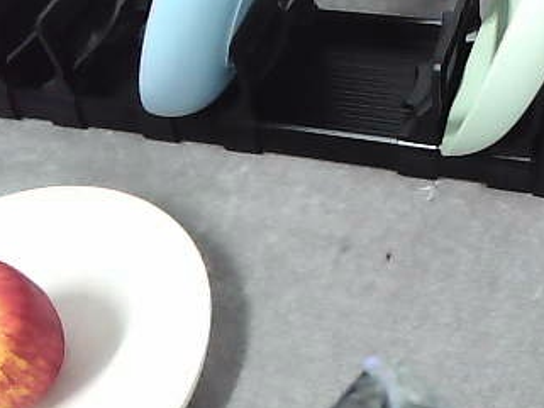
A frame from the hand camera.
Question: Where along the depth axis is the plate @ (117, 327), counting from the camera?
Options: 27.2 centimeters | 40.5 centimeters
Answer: 40.5 centimeters

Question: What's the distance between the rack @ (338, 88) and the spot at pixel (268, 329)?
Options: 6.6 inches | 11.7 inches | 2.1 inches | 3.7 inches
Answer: 6.6 inches

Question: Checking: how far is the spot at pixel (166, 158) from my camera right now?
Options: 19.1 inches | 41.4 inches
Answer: 19.1 inches

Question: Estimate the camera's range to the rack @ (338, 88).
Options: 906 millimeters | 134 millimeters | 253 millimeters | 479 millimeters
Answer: 479 millimeters

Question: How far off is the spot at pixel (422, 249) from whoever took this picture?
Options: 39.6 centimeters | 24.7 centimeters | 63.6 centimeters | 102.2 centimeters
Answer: 39.6 centimeters

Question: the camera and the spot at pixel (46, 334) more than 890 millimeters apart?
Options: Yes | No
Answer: No

